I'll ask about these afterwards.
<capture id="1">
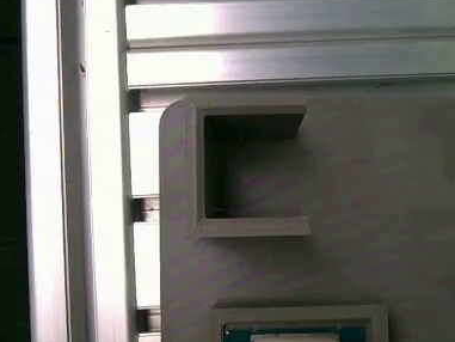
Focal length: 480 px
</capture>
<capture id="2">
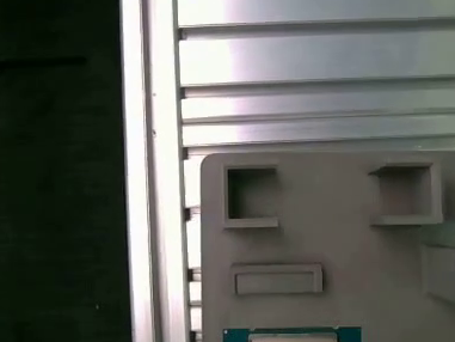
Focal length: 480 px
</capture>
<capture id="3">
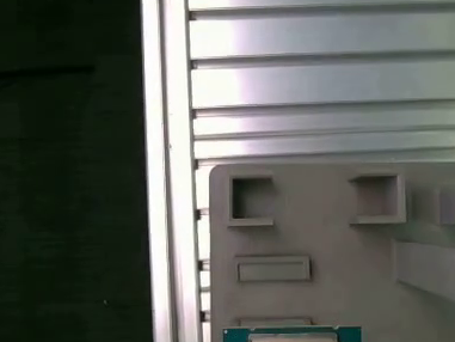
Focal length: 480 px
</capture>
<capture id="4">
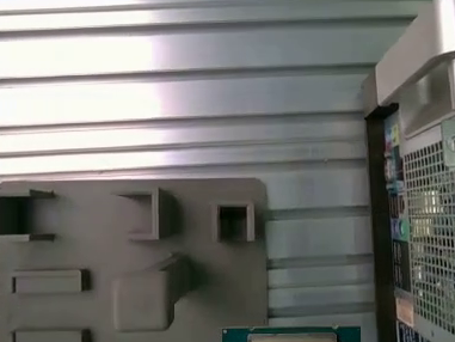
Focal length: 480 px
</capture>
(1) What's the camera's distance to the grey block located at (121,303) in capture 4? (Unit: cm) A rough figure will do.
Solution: 24 cm
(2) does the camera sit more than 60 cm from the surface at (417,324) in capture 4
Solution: no
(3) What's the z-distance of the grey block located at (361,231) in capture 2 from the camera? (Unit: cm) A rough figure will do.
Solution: 30 cm
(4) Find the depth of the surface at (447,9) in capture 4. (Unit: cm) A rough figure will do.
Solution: 23 cm
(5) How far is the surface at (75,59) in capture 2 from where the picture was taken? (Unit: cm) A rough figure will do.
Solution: 120 cm
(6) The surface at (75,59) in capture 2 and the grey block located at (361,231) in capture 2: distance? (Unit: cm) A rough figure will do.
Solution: 105 cm
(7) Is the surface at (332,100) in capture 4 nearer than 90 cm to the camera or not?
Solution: yes
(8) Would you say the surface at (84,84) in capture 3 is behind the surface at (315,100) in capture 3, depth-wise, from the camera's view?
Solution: yes
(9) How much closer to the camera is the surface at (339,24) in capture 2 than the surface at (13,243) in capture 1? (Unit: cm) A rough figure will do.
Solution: 70 cm
